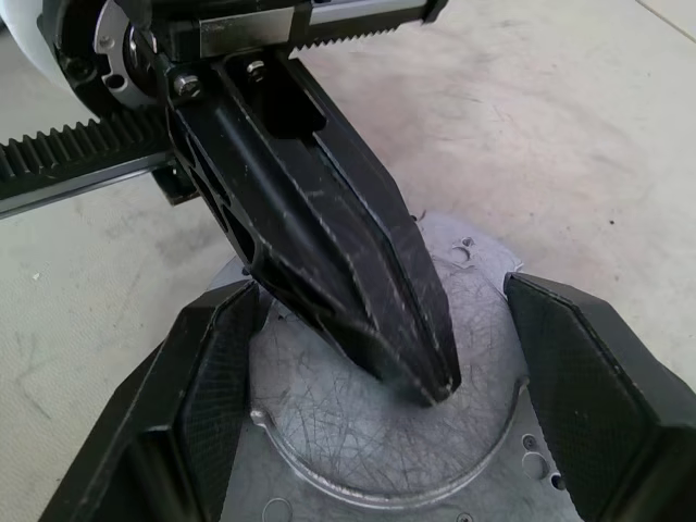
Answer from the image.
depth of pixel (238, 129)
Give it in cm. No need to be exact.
8 cm
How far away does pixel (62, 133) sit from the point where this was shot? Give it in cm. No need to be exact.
9 cm
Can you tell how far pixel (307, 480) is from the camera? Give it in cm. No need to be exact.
8 cm
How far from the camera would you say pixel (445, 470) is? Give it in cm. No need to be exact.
8 cm
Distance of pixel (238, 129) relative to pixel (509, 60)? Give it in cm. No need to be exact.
17 cm
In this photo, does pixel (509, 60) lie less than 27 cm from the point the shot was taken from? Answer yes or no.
yes
